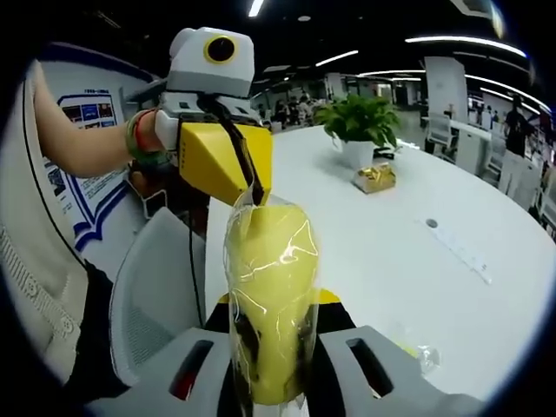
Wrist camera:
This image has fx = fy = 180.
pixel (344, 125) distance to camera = 65.3 centimetres.
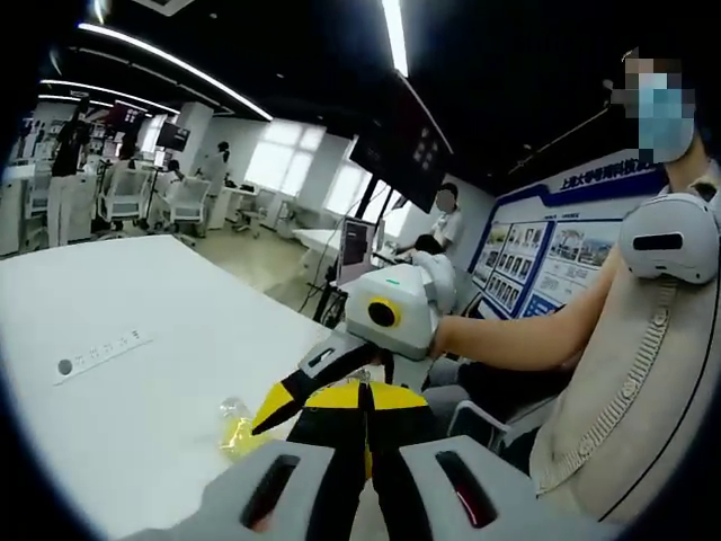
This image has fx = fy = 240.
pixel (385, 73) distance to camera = 232.9 centimetres.
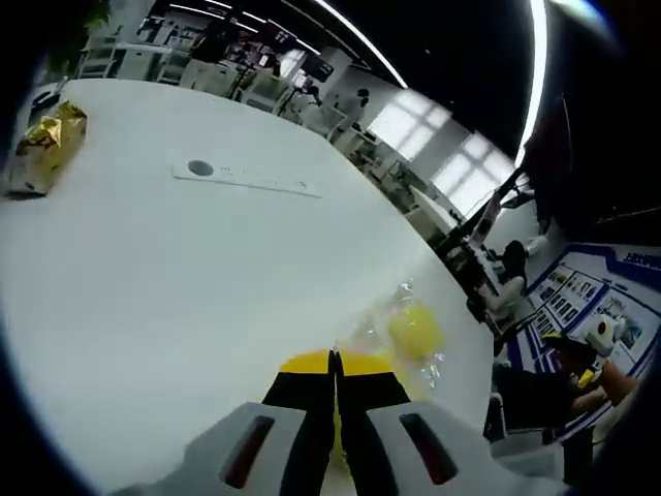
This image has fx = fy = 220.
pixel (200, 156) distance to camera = 28.7 centimetres.
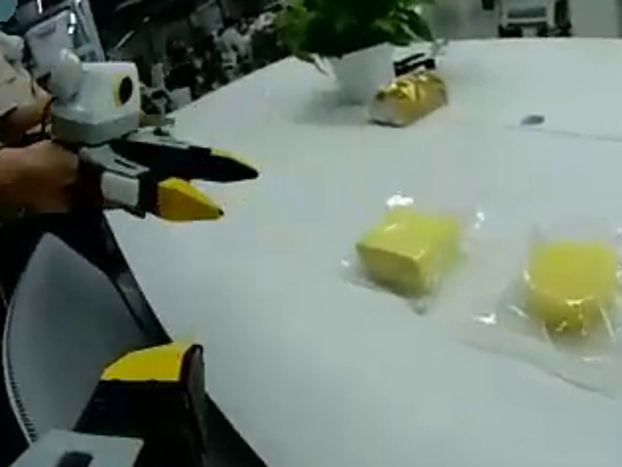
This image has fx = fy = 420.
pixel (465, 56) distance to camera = 104.4 centimetres.
